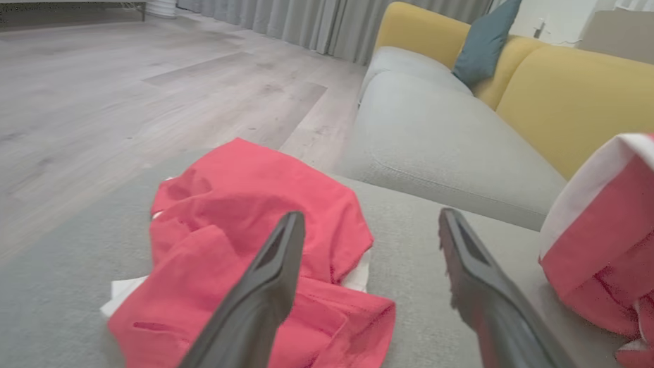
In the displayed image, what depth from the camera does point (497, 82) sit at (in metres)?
1.621

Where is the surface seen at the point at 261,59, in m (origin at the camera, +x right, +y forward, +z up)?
(-0.475, 2.635, 0.920)

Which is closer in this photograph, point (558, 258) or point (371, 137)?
point (558, 258)

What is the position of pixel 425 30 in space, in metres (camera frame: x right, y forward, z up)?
(0.762, 2.620, 1.194)

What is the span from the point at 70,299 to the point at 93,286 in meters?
0.015

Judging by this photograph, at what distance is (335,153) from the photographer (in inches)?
57.76

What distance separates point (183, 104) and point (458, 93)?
1.156 meters

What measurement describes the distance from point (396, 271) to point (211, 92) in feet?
5.361

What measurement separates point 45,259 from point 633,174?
419mm

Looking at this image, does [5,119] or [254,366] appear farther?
[5,119]

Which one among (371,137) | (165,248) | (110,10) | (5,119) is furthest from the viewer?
(110,10)

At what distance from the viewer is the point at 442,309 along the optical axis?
0.282 m

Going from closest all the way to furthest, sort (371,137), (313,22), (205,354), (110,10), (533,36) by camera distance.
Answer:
(205,354), (371,137), (533,36), (110,10), (313,22)

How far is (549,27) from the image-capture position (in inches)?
74.45

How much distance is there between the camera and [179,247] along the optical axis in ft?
0.742

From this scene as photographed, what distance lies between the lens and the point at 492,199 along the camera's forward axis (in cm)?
63.5

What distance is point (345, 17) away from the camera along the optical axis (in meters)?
3.466

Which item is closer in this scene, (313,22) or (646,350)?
(646,350)

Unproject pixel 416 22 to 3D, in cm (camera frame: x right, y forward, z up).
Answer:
(69.0, 262.4, 125.2)

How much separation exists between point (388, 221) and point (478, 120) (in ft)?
2.688

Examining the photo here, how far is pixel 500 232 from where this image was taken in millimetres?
428

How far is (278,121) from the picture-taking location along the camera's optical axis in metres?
1.627

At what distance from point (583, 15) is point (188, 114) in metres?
1.911
